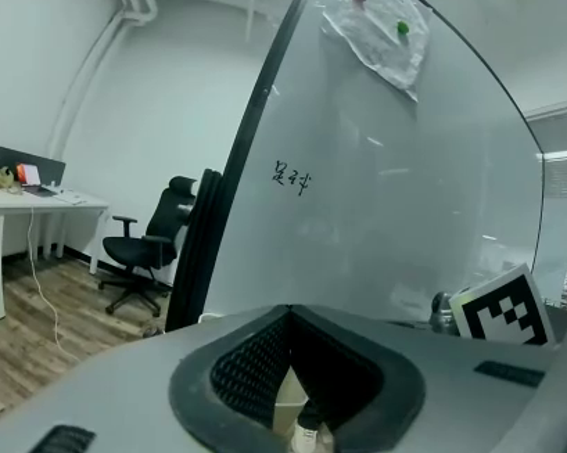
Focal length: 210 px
Which is at less depth: the spot at pixel (221, 49) or the spot at pixel (200, 204)?
the spot at pixel (200, 204)

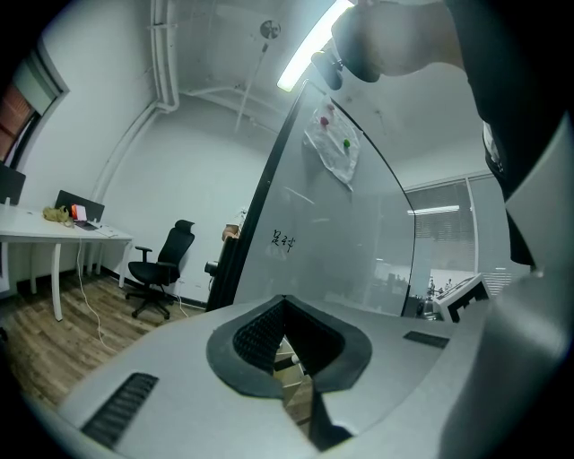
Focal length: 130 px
Which is at less depth: the spot at pixel (210, 197) or the spot at pixel (170, 299)?
the spot at pixel (170, 299)

